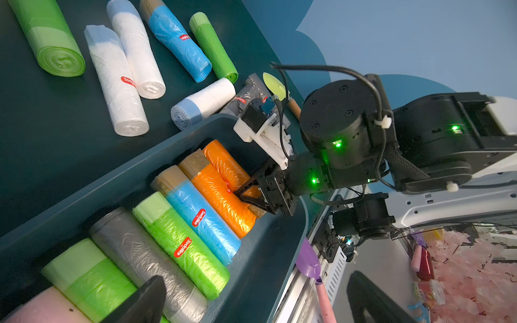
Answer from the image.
Q: Nudging the green roll @ [155, 213] so it sits further from the image's vertical centre line means moving it which way, right or left?
A: Left.
Q: From the camera's view, which side of the orange roll @ [202, 173], left or right, is nearer to the gripper?
A: Right.
